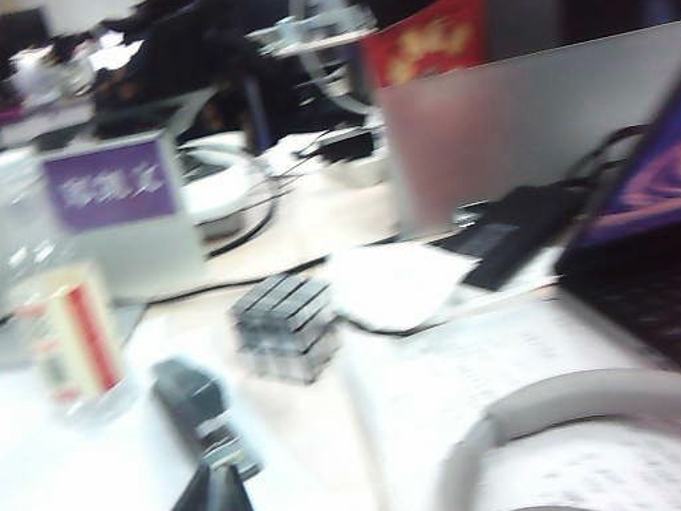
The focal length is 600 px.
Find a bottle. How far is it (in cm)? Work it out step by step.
Location: (57, 297)
Endpoints: (6, 153), (101, 422)
Span in the image = √((101 − 6)² + (422 − 153)²) = 285 px
Actual span ≈ 20.1 cm
Distance from the camera = focal length × actual span / span in the image = 600 × 20.1 / 285 = 42.3 cm
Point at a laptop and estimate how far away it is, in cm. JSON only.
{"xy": [624, 266], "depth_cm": 45.0}
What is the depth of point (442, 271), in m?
0.47
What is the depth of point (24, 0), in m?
5.59
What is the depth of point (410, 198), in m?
0.63
